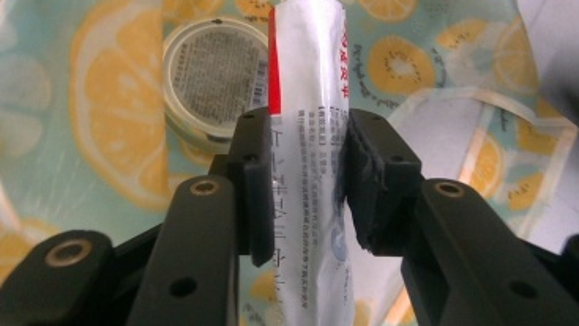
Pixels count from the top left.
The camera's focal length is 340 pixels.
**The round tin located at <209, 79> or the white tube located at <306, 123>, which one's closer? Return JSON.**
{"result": "white tube"}

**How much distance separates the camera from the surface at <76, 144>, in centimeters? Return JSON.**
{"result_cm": 16.2}

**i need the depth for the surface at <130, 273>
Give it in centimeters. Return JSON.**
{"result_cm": 6.5}

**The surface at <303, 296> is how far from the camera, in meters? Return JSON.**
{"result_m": 0.092}

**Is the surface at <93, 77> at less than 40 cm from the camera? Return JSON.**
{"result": true}

